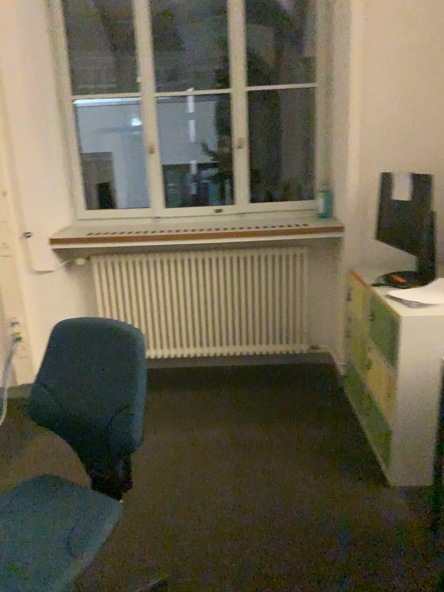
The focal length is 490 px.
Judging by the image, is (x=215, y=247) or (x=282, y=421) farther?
(x=215, y=247)

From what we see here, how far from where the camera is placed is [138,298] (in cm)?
331

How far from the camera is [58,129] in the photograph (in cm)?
321

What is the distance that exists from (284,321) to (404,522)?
159cm

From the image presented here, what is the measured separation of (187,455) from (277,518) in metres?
0.62

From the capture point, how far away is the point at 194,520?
6.68ft

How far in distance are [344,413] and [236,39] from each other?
93.1 inches

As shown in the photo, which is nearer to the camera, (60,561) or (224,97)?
(60,561)

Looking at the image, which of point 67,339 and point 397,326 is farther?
point 397,326

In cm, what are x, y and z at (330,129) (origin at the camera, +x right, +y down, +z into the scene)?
(65, -94, 289)

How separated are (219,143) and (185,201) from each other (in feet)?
1.46

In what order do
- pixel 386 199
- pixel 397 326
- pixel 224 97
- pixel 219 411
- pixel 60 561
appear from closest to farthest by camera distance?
pixel 60 561 → pixel 397 326 → pixel 386 199 → pixel 219 411 → pixel 224 97

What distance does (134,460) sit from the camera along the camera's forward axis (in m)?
2.48

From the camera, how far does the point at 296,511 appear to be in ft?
6.77

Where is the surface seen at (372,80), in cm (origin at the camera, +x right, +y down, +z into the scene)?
(83, -114, 269)

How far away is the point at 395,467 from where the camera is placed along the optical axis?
87.9 inches

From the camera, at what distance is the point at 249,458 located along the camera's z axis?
244cm

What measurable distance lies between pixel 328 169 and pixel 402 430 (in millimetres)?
1633

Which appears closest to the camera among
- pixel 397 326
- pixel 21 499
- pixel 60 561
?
pixel 60 561

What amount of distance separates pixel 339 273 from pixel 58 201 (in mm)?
1897

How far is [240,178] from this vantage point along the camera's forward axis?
10.6ft

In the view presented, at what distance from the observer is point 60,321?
5.19ft

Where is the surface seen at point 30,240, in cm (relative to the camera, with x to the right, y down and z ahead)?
(-116, -30, 298)
